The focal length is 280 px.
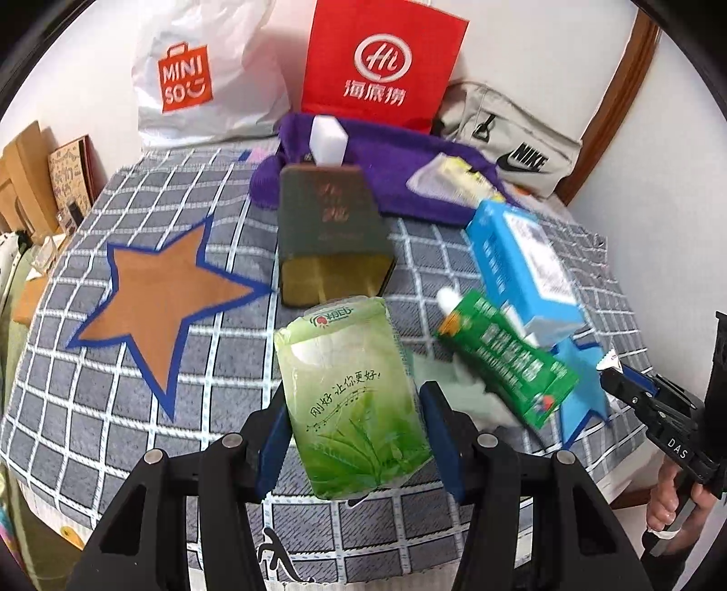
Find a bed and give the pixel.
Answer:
(91, 400)

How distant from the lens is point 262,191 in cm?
25.2

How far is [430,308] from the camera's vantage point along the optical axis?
0.805ft

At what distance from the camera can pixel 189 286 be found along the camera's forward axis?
0.664 ft

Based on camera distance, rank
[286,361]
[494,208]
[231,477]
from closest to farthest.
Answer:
[231,477], [286,361], [494,208]

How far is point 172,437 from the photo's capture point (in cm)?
14.4

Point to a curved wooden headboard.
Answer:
[623,91]

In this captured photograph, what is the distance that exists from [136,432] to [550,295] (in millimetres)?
354

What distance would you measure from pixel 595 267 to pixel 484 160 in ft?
0.984

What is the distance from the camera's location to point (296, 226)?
0.591ft

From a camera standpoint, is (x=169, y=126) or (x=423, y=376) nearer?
(x=423, y=376)

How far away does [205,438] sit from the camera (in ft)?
0.496

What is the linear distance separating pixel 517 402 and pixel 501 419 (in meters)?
0.034

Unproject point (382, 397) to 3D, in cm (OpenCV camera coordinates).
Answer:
(0.9, 2.9, 9.8)

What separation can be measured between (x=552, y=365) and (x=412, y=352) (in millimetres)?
117

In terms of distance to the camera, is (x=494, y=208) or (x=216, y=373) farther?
(x=494, y=208)

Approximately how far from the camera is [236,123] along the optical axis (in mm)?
303

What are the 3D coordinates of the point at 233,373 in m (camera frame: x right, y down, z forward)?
(-0.087, 0.040, 0.178)

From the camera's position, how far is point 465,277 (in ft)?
0.913
